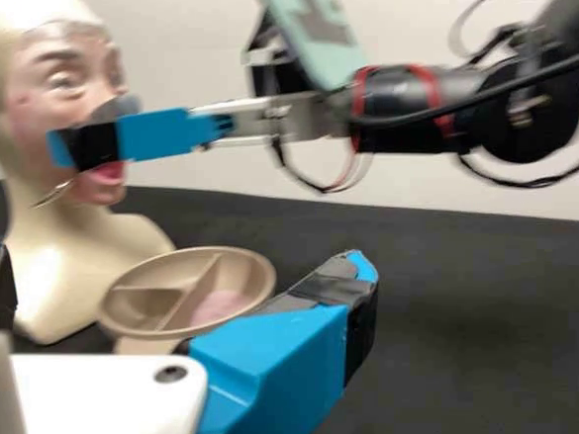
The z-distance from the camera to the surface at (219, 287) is 49.4 cm.
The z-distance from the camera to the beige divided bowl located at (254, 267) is 47.7 cm.
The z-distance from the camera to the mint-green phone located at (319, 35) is 27.9 cm.
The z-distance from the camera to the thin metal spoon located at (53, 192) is 43.7 cm.
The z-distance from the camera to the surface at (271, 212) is 71.9 cm.
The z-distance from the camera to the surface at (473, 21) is 59.3 cm.
